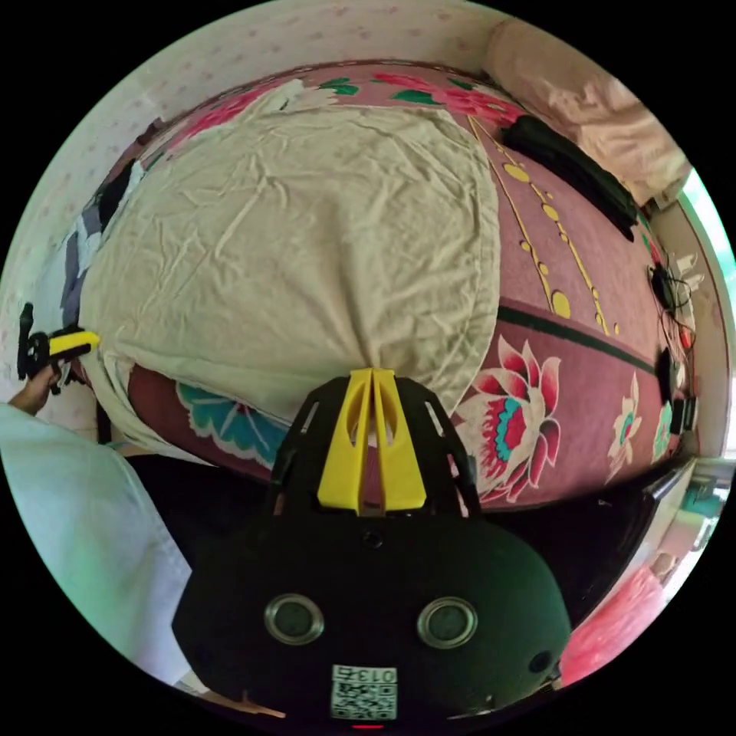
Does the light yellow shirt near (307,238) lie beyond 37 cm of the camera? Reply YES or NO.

NO

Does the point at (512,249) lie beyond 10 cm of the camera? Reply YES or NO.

YES

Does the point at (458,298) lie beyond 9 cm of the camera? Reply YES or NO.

YES

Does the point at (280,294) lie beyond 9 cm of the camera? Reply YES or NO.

YES

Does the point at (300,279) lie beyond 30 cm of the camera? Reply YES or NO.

NO

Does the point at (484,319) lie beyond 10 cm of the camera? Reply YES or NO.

YES

